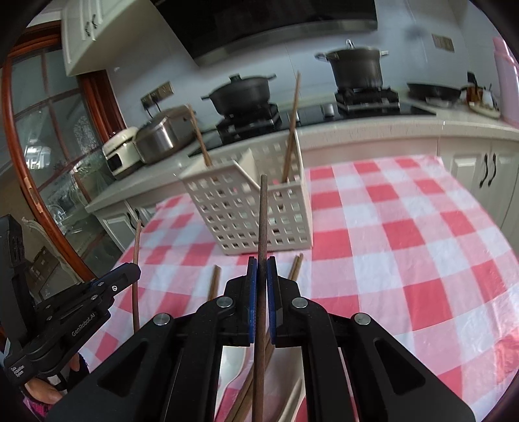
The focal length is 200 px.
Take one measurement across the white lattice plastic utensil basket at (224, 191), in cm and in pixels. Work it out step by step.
True size: about 16.3 cm
Edges: (236, 143), (256, 251)
Size in pixels = sqrt((256 - 236)^2 + (251 - 143)^2) = 110 px
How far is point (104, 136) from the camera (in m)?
1.005
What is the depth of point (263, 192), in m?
0.171
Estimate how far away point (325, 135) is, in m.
0.421
